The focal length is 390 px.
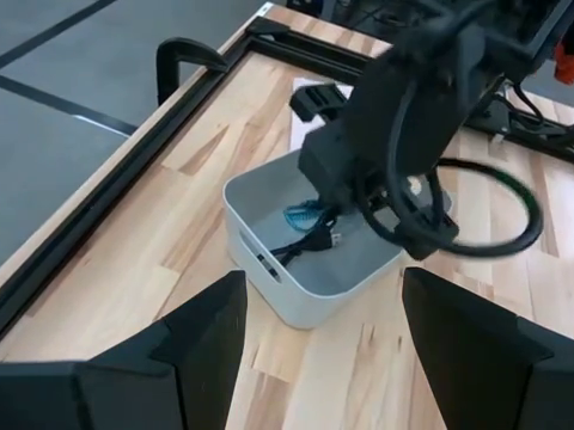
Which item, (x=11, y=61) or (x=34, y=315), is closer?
(x=34, y=315)

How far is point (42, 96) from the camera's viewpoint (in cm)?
170.1

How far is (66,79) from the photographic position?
5.897 ft

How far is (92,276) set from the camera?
0.343m

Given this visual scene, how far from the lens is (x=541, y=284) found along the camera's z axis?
433mm

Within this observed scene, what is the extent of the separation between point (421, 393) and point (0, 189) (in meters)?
1.555

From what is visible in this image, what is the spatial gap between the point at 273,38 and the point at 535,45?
501 mm

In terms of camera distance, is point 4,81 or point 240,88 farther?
point 4,81

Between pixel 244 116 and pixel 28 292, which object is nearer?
pixel 28 292

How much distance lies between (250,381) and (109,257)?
6.74 inches

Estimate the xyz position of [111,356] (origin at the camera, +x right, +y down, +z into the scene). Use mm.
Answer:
(-28, 23, 62)

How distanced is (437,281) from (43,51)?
2324mm

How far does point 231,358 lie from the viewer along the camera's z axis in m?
0.087

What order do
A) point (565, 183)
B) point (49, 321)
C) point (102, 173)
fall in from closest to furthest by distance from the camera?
point (49, 321), point (102, 173), point (565, 183)

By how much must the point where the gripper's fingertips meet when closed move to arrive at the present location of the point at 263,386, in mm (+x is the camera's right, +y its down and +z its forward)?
(-30, 119, 201)

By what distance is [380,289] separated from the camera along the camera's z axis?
39.0 centimetres

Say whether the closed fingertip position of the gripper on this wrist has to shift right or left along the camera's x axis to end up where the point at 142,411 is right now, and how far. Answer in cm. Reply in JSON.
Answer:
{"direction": "left", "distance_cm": 2.9}

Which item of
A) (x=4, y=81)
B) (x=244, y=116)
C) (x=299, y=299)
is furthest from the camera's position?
(x=4, y=81)

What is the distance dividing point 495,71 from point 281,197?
0.236 m

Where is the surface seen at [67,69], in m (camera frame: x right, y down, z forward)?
(-1.045, -0.692, 1.842)

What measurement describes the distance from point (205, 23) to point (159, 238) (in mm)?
2323

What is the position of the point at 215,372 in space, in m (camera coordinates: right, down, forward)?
(-0.014, 0.031, 0.076)

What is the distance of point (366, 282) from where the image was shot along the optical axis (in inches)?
13.13

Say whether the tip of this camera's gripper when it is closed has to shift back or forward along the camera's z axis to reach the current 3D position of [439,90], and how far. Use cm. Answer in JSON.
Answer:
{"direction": "forward", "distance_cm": 8.7}

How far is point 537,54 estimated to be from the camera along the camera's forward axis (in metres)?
0.210

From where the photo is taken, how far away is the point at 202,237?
390 millimetres

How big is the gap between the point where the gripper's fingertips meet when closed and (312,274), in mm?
277
